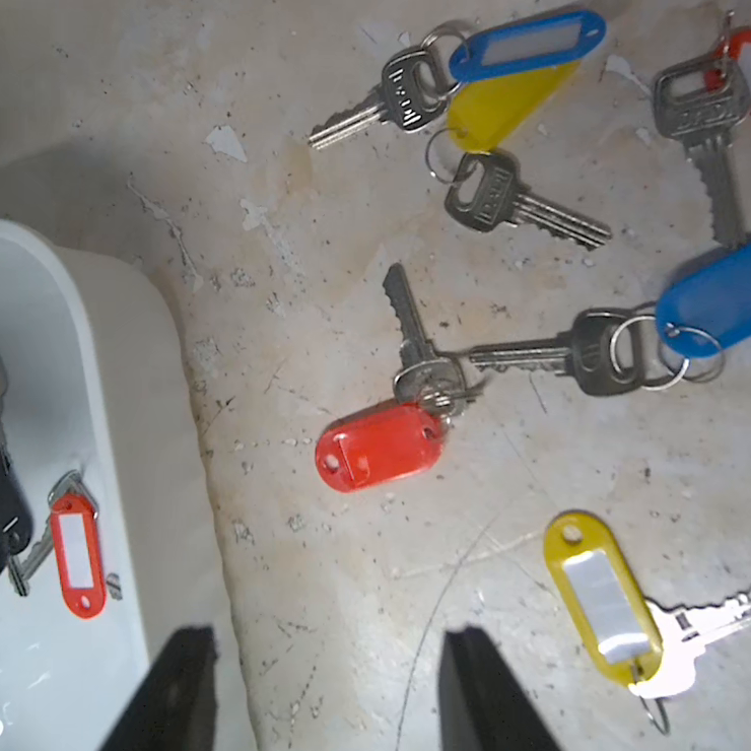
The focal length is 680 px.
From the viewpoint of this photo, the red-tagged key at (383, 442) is 9.3 inches away.
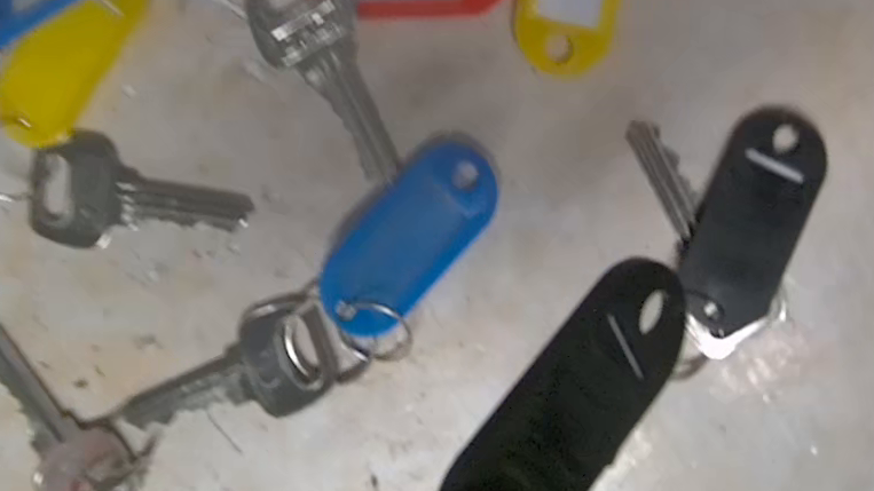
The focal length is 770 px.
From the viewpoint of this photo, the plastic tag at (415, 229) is 7.0 inches away.
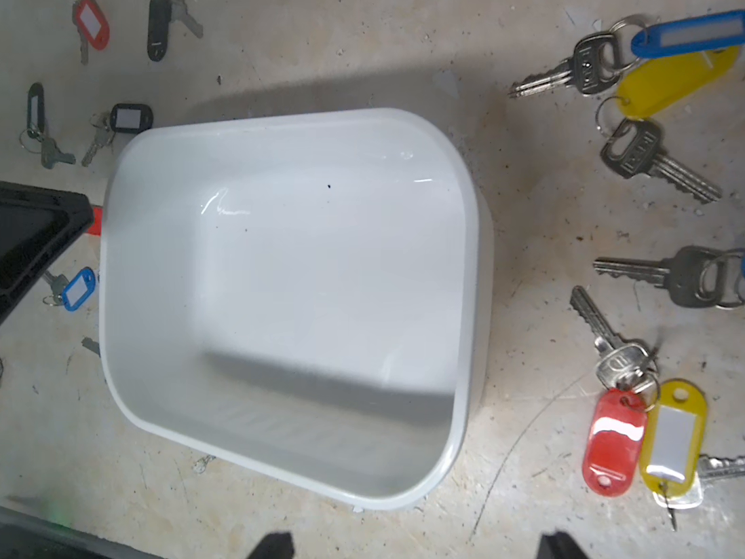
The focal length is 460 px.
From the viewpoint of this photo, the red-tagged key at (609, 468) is 8.4 inches away.
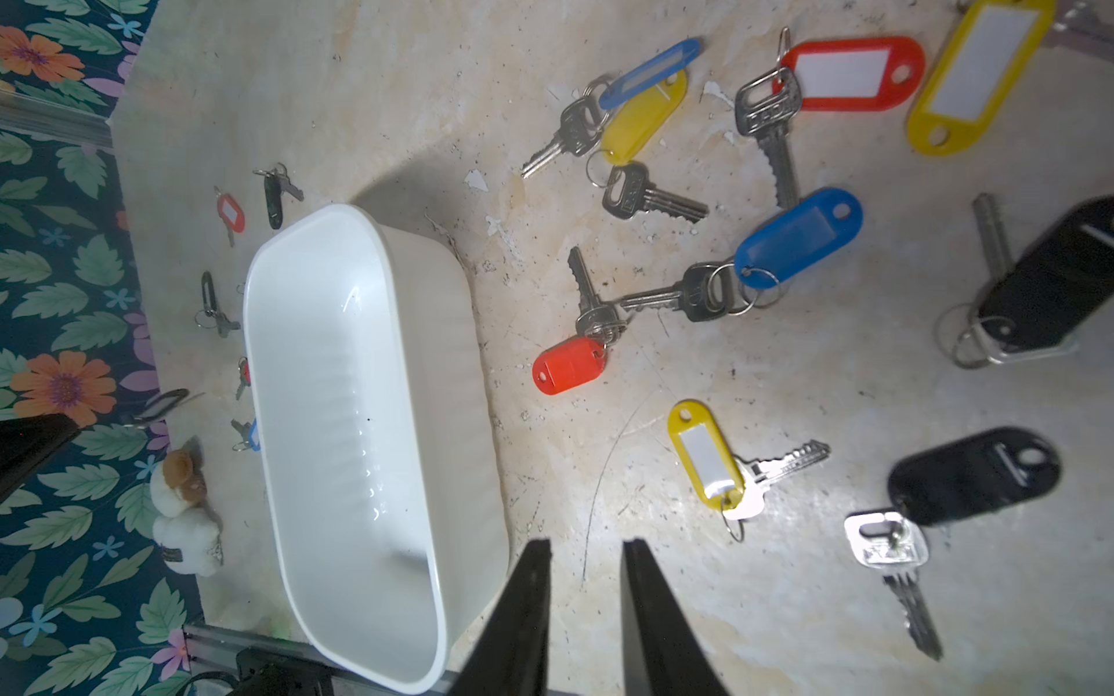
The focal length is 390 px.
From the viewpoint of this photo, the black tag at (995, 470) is 5.2 inches away.
